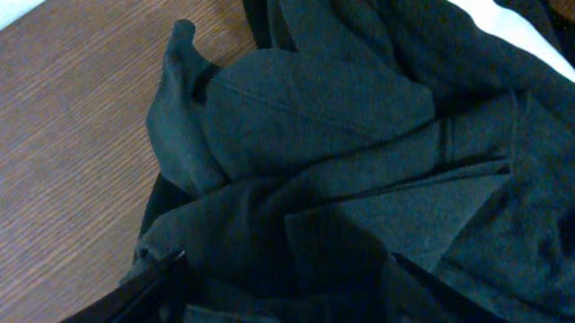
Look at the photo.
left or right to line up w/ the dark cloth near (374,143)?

Right, judging by the image.

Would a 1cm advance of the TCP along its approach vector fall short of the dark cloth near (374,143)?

Yes

